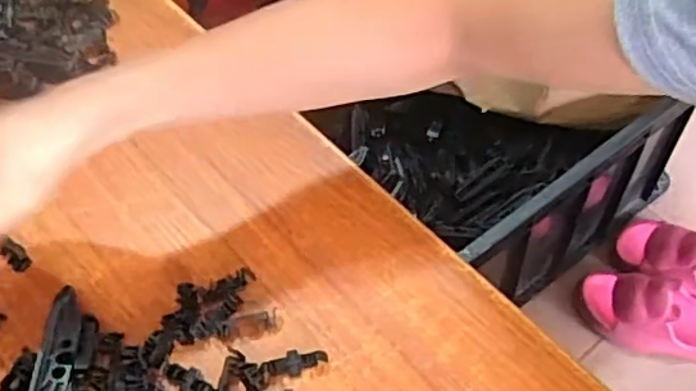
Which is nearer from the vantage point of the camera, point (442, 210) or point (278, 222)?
point (278, 222)

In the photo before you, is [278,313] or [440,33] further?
[278,313]

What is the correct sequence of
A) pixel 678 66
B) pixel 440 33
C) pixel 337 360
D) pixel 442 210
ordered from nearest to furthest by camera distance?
1. pixel 678 66
2. pixel 440 33
3. pixel 337 360
4. pixel 442 210

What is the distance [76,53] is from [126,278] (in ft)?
0.61

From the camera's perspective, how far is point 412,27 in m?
0.36

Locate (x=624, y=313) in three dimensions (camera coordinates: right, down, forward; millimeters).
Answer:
(386, 165, 985)

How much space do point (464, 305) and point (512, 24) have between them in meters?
0.16

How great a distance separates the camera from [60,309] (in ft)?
1.33

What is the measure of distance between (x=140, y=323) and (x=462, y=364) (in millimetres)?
181

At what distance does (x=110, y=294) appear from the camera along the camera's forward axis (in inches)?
16.67

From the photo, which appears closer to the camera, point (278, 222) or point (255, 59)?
point (255, 59)

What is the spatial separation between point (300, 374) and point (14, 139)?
0.601ft

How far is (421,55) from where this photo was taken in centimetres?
36.3

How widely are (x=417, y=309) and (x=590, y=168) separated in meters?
0.42

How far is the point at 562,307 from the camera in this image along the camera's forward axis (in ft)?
3.33

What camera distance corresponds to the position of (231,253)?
430mm

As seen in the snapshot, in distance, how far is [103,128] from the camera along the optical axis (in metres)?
0.35

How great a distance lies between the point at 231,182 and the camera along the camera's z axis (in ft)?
1.51

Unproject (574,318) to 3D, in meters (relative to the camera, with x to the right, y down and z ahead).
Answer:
(0.320, 0.174, 1.001)

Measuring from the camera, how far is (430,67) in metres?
0.37

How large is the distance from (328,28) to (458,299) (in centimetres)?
16.5

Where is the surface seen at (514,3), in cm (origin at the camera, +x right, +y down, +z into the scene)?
(7.9, -9.1, 33.7)

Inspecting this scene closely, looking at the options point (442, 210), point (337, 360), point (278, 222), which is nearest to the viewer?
point (337, 360)
